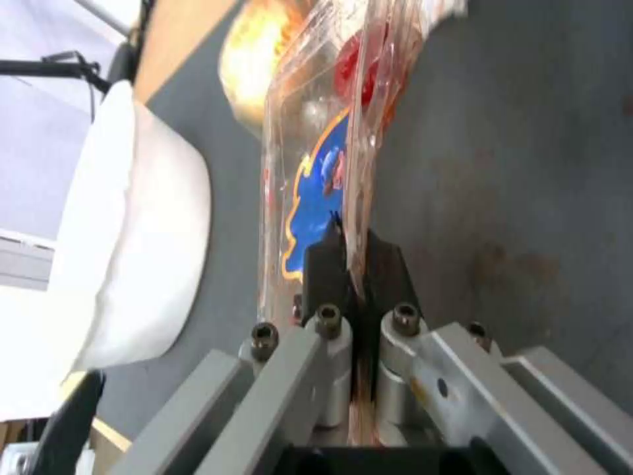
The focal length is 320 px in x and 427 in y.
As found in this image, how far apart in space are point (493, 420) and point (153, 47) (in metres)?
0.714

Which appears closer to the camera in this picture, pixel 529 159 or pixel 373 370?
pixel 373 370

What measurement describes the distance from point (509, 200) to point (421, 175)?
2.01 inches

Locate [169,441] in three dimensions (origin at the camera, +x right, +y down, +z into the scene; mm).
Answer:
(-28, 29, 60)

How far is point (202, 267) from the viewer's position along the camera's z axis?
0.328 m

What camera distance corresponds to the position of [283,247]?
0.545 ft

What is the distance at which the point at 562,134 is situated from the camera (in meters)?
0.153

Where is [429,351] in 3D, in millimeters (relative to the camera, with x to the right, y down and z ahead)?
(29, 22, 82)

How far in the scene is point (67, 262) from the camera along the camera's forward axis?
383mm

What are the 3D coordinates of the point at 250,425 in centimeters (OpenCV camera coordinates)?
(-1.3, 2.7, 6.1)

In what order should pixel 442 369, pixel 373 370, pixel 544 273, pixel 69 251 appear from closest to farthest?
pixel 442 369 → pixel 373 370 → pixel 544 273 → pixel 69 251

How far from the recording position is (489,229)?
0.167 m

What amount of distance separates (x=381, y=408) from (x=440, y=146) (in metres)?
0.137

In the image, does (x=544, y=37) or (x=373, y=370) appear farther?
(x=544, y=37)

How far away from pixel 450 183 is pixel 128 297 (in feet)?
0.874

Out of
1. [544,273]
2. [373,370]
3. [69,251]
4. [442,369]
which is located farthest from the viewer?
[69,251]

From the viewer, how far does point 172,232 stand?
11.45 inches

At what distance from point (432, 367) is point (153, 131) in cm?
30.1

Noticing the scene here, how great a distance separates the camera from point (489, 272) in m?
0.162

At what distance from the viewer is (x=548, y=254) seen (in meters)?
0.148

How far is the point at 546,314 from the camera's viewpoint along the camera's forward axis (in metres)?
0.143

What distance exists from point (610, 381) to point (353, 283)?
0.356ft

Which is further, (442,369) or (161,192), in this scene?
(161,192)
